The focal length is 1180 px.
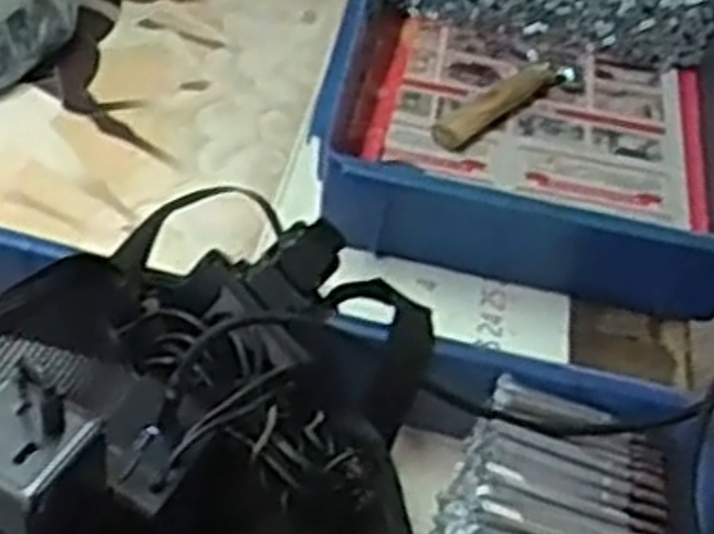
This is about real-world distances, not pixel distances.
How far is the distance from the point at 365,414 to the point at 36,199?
0.945 ft

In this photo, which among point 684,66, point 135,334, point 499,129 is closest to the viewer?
point 135,334

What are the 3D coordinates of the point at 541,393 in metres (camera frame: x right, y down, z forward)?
(0.090, 0.063, 0.592)

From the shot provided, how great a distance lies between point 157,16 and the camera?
0.935 metres

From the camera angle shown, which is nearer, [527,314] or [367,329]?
[367,329]

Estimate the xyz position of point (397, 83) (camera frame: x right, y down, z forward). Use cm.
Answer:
(3.0, -14.0, 90.8)

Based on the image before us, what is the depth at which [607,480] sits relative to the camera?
0.559 metres

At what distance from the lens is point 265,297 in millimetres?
569

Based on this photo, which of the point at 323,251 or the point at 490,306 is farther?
the point at 490,306

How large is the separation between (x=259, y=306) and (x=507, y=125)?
0.372 m

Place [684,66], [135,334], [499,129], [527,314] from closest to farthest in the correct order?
[135,334] → [527,314] → [499,129] → [684,66]

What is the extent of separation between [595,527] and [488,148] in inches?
14.78

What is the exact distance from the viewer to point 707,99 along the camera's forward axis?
0.914 m

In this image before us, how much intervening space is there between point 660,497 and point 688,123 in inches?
16.79

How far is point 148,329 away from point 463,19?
0.490 m

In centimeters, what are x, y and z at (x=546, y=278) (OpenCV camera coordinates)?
(12.0, 0.8, 76.6)

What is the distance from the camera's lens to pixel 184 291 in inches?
22.74

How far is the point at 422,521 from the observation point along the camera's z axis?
23.48 inches

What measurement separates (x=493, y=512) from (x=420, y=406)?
3.42 inches

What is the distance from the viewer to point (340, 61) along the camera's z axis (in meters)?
0.807

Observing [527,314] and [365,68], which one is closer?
[527,314]

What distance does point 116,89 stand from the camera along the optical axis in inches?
33.90

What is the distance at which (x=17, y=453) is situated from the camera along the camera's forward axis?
44.4cm
